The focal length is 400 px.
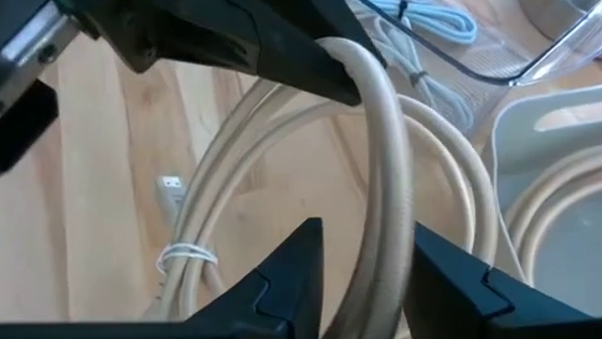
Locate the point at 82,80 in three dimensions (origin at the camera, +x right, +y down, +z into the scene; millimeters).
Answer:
(-164, -67, 314)

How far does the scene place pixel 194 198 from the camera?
0.482ft

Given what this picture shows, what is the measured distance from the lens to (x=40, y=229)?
261mm

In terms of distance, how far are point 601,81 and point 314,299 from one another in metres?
0.321

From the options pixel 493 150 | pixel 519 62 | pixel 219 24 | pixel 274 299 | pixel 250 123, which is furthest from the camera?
pixel 519 62

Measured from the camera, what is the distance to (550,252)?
23.2 centimetres

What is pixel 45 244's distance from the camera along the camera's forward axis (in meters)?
0.256

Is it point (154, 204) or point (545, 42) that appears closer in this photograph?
point (154, 204)

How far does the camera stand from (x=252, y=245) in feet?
0.815

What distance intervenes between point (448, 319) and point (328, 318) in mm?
162

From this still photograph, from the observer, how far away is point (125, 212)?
26.3 cm

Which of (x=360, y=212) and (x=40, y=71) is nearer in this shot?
(x=40, y=71)

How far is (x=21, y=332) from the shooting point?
3.7 cm

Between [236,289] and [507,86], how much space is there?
15.4 centimetres

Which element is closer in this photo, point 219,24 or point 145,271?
point 219,24

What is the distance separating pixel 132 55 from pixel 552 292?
24.2 centimetres

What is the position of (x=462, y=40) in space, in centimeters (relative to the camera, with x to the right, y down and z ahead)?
(12.4, -9.9, 30.2)

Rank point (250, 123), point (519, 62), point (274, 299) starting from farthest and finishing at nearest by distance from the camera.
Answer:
point (519, 62) > point (250, 123) > point (274, 299)

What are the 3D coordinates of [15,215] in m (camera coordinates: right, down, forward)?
(-0.180, 0.029, 0.266)

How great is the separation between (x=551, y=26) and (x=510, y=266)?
0.719 ft

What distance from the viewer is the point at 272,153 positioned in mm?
277

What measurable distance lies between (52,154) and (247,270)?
0.160 m

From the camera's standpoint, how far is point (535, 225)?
207mm
